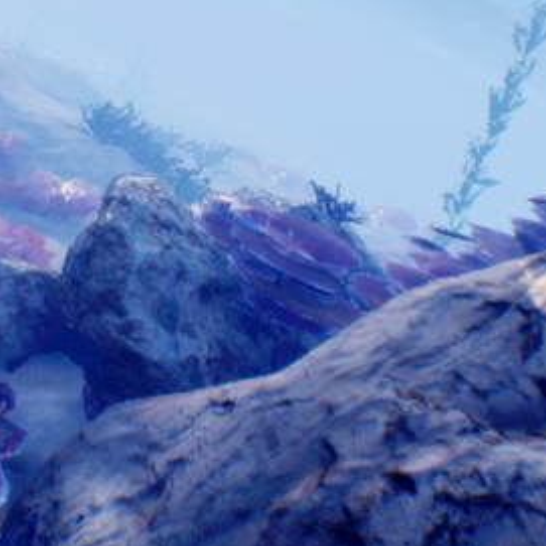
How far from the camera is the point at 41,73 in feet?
71.9

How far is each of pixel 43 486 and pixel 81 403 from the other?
1235 mm

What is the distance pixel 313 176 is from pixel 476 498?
142ft

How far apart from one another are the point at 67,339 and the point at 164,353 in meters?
1.39

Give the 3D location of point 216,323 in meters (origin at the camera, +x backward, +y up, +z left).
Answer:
(-5.45, -0.37, 0.49)

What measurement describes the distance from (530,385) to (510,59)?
4671 cm

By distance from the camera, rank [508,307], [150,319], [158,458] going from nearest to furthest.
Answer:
[508,307] < [158,458] < [150,319]

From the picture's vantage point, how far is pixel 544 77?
4686 centimetres

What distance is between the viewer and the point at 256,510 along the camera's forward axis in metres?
3.59

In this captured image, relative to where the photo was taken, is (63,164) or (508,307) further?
(63,164)

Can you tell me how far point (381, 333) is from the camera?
406cm

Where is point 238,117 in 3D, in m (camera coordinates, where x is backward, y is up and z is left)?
(-63.93, 15.89, 3.58)

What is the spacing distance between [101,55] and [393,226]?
5279cm

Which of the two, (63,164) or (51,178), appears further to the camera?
(63,164)

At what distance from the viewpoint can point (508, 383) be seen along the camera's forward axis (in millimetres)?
3542

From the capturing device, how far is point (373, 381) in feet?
12.5

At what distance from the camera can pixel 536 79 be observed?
49175 millimetres

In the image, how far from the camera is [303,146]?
64.8 m

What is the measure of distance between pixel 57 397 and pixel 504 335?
3481 millimetres

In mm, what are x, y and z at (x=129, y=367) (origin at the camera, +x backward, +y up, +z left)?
(-4898, -663, 1079)

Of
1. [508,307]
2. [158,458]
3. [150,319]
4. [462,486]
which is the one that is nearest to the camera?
[462,486]

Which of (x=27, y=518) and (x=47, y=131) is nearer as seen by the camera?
(x=27, y=518)

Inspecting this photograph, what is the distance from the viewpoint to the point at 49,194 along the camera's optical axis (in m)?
10.8
